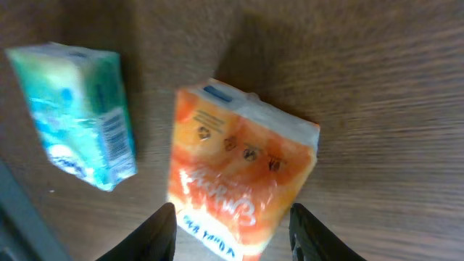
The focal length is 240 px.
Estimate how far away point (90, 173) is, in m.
0.14
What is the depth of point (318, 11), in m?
0.07
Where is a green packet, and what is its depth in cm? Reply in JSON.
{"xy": [68, 75], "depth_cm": 10.7}
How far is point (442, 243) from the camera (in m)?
0.09
